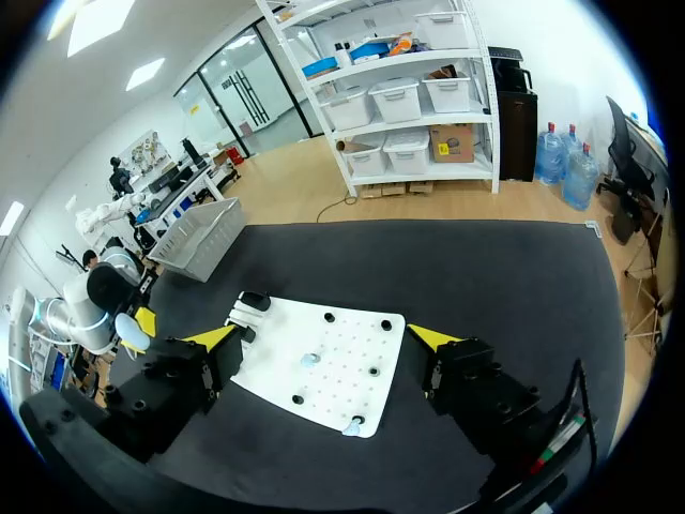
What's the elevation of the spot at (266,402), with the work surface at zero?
0.0cm.
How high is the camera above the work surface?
27.1cm.
